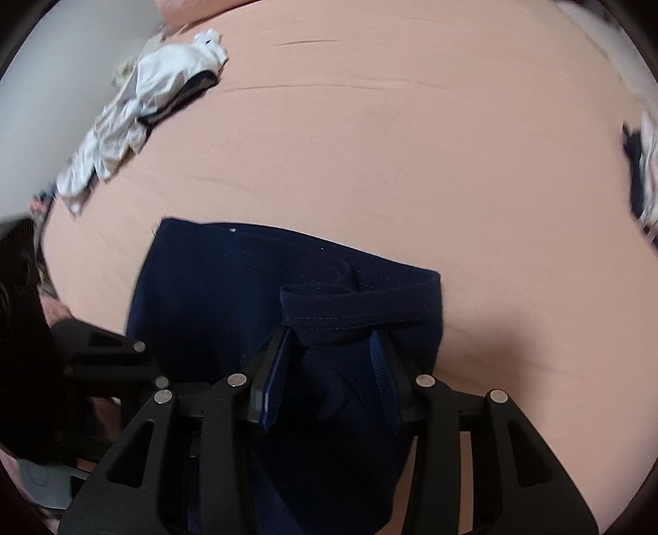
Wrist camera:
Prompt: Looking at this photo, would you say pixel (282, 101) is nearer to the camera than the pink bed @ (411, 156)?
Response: no

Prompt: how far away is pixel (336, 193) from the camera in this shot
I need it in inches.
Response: 7.0

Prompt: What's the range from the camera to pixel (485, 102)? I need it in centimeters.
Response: 16.3

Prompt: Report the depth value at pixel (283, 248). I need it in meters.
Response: 0.156

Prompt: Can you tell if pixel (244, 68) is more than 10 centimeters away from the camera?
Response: yes

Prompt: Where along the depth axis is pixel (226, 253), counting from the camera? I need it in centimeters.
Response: 16.6

